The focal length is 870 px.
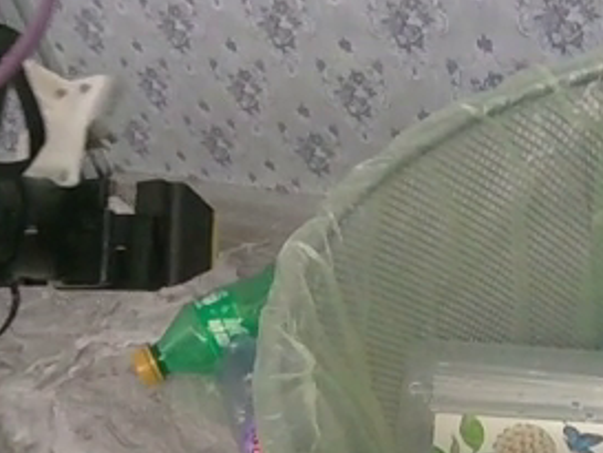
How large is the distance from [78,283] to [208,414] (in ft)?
0.707

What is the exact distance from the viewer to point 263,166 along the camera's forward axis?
87.7 centimetres

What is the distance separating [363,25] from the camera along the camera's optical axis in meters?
0.715

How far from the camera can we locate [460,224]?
35.7cm

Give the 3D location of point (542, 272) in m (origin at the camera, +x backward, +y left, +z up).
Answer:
(-0.386, -0.101, -0.021)

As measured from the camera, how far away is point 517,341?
39.7cm

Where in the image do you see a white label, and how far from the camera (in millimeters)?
[564,447], 313 millimeters

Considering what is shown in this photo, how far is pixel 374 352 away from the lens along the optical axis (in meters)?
0.337

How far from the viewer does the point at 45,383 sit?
720 millimetres

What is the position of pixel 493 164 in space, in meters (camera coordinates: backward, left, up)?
(-0.354, -0.073, 0.023)

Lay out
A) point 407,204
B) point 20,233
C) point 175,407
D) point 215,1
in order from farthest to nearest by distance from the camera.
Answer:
1. point 215,1
2. point 175,407
3. point 20,233
4. point 407,204

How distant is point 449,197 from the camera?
0.350 meters

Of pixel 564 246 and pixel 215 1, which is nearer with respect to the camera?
pixel 564 246

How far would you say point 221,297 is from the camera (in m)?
0.655

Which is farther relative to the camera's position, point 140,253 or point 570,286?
point 140,253

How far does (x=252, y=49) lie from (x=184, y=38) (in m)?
0.075

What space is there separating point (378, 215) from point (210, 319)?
1.098 feet

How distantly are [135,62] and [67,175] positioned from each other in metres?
0.429
